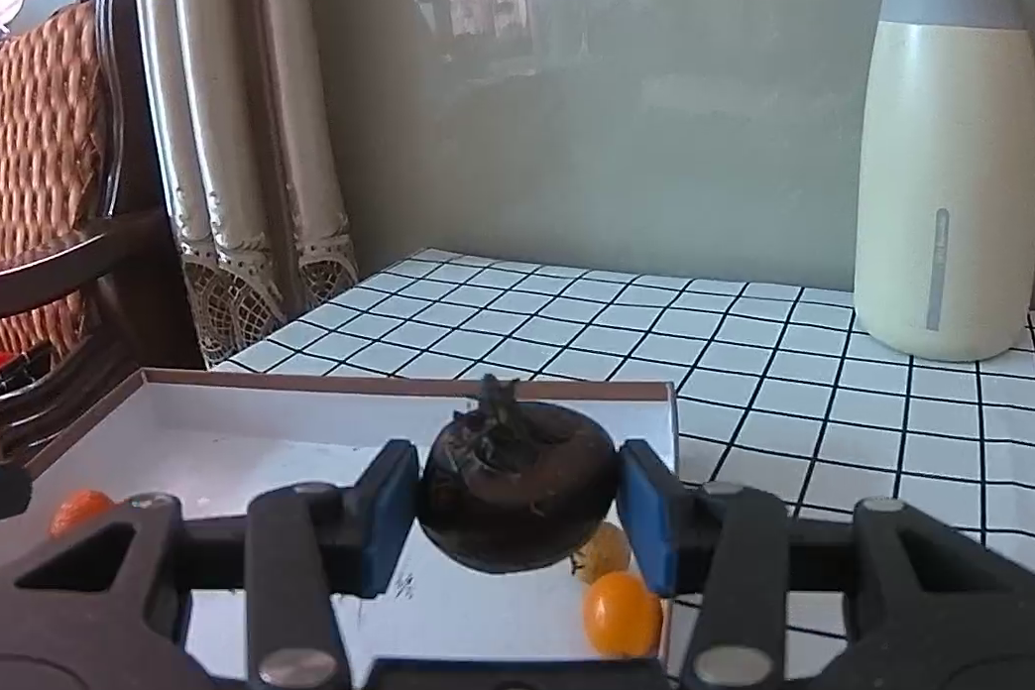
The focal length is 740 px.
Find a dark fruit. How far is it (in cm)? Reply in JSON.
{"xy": [522, 478], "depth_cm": 12.4}
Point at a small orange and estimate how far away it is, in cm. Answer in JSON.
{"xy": [622, 613], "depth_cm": 24.5}
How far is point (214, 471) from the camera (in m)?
0.39
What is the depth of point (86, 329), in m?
0.78
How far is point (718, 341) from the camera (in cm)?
49.2
